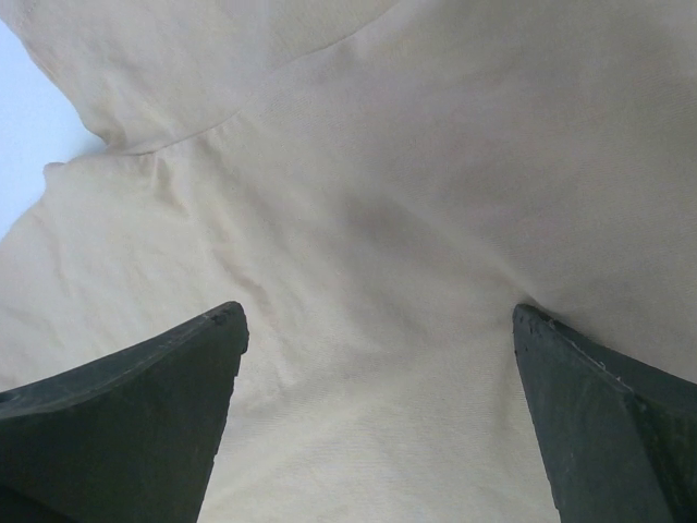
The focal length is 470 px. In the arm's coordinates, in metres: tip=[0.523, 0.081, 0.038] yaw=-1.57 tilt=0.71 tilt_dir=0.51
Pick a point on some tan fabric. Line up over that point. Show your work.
Tan fabric: at (468, 163)
Going straight down, the gripper lands at: (406, 295)
Offset right in the image: about 0.022 m
Offset up in the image: about 0.047 m
Image right, in the arm's axes = (cos(yaw), sin(yaw)) = (cos(-1.57), sin(-1.57)) = (0.001, -1.000)
Image up, in the arm's axes = (-sin(yaw), cos(yaw)) = (1.000, 0.001)
Move = offset right * image right + offset up * image up = 0.022 * (0.001, -1.000) + 0.047 * (1.000, 0.001) = (0.047, -0.022) m
Target = tip + move = (0.523, 0.081) + (0.047, -0.022) = (0.570, 0.059) m
Distance to move = sqrt(0.047^2 + (-0.022)^2) = 0.052 m
Lined up before moving (within 0.02 m)? 0.052 >= 0.02, so no
